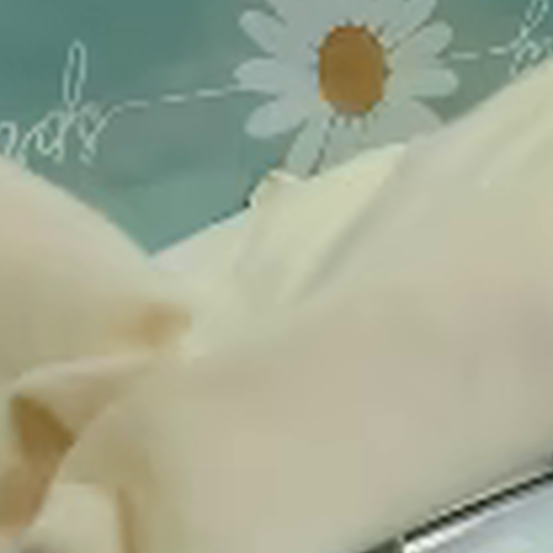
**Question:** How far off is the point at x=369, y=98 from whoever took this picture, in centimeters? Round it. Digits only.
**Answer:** 57

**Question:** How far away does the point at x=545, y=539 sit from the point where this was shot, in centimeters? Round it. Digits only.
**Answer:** 62

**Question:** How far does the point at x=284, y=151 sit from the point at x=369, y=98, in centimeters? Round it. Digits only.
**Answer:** 5

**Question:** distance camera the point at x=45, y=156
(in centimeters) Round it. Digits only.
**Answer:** 48

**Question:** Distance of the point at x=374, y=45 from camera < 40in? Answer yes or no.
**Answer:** yes

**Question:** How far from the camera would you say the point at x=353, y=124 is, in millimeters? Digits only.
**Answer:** 561

